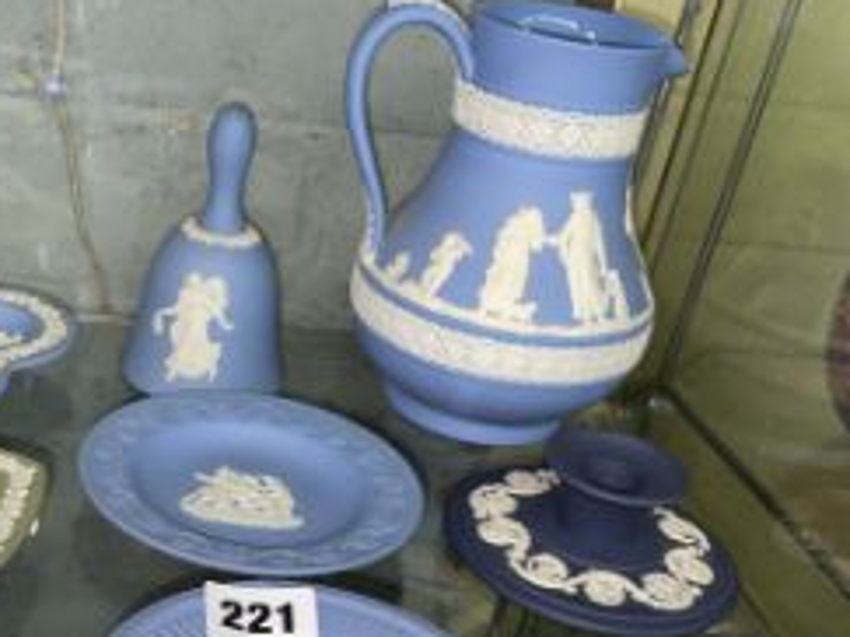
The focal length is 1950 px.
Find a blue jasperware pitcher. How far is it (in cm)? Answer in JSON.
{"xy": [512, 218], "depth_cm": 55.4}
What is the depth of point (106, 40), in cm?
62.3
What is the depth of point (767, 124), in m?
0.633
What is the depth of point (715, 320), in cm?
65.6
